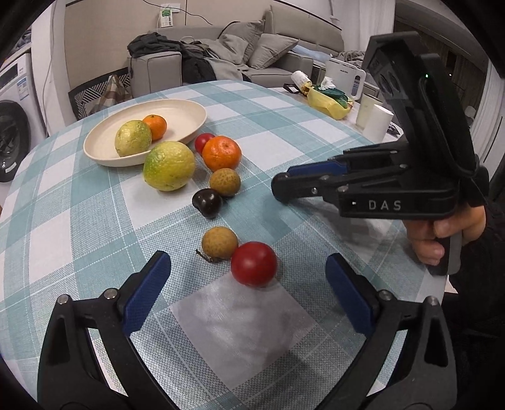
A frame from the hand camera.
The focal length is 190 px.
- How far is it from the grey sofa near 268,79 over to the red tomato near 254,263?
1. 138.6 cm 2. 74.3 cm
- 1
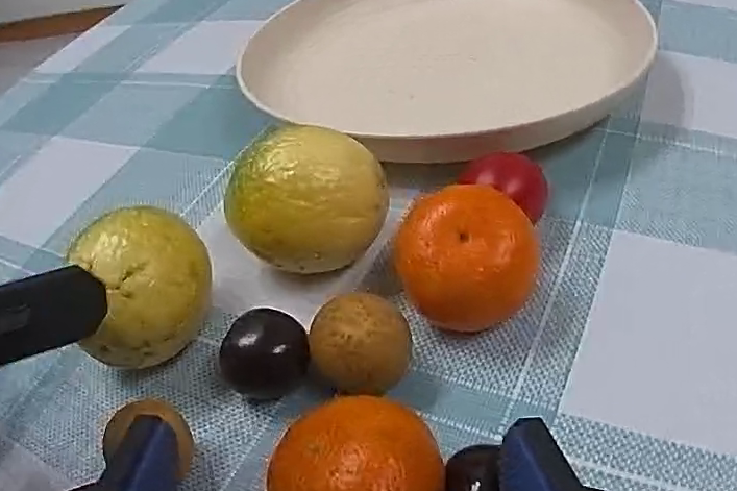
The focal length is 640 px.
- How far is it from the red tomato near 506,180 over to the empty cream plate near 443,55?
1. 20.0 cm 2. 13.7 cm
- 2
